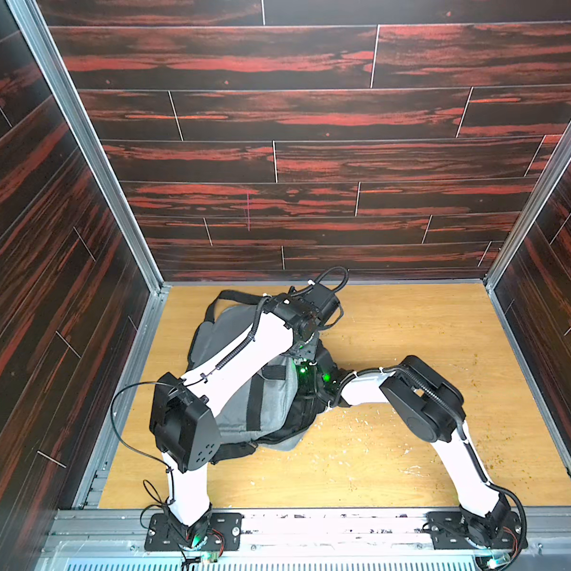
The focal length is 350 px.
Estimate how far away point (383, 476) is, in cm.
83.4
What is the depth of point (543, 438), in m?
0.896
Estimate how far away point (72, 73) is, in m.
0.772
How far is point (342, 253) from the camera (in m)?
1.146
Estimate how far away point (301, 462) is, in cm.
85.3
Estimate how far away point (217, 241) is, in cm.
111.1
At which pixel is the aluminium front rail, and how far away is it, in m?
(337, 540), 0.739 m
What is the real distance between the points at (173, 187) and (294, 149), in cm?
35.4
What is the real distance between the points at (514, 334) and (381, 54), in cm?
90.0
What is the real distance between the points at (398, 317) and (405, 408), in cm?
60.0
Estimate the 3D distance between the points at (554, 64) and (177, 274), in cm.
116.9
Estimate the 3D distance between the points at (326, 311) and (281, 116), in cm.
49.4
